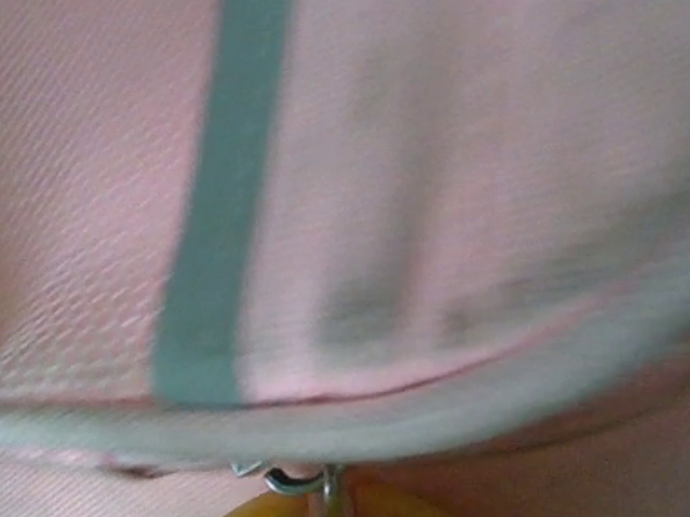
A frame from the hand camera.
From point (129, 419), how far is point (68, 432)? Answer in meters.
0.008 m or so.

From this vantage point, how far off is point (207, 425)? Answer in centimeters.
Its depth is about 6.5 cm.

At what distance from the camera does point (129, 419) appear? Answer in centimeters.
Estimated at 6.7 cm.

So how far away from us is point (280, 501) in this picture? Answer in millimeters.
86 mm.

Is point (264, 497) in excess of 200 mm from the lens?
No.

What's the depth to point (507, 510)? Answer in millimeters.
Estimated at 91 mm.

